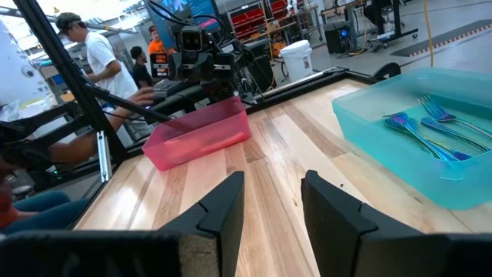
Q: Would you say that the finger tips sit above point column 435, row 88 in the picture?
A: No
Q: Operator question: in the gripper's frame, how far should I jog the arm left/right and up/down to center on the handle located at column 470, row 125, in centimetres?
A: 30.4 centimetres to the right / 4.9 centimetres down
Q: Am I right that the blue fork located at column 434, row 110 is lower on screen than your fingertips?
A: No
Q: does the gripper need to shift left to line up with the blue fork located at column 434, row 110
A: No
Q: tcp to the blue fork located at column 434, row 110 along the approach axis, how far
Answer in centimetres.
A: About 31.2 centimetres
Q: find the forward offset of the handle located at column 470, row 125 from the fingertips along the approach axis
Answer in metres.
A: About 0.238 metres
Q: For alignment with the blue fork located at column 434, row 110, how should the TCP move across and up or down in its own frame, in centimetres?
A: 30.4 centimetres to the right / 4.5 centimetres down
